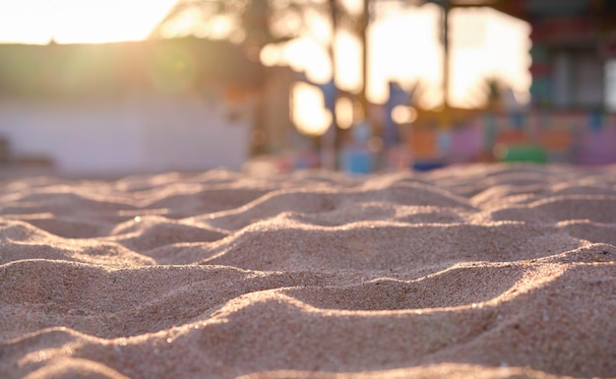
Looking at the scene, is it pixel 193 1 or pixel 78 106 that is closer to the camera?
pixel 78 106

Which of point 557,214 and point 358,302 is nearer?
point 358,302

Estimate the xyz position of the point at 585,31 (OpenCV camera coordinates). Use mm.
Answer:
(3906, -2234, 10797)

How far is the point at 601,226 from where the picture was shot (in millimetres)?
2605

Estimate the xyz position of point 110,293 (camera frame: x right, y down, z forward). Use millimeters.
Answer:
(-498, 263, 1934)

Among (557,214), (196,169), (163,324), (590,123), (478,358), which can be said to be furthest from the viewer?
(196,169)

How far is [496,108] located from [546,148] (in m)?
3.91

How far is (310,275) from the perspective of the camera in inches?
79.1

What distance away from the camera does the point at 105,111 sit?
1232 centimetres

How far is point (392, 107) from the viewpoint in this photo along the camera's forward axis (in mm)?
9242

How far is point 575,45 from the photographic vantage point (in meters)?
11.8

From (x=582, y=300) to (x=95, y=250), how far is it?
1.51 m

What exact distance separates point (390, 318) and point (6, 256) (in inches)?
49.0

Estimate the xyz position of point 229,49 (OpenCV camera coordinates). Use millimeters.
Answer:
(-1259, -2250, 12328)

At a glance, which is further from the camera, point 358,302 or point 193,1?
point 193,1

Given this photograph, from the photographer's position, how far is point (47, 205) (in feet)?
11.2

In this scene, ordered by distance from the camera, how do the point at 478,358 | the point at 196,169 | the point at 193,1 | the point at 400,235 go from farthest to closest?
the point at 193,1, the point at 196,169, the point at 400,235, the point at 478,358

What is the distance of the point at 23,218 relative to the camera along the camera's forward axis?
9.98ft

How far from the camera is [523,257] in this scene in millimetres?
2244

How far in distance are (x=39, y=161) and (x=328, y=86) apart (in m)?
5.09

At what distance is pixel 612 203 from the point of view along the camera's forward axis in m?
2.99

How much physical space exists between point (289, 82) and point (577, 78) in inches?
255

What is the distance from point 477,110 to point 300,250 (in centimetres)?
920
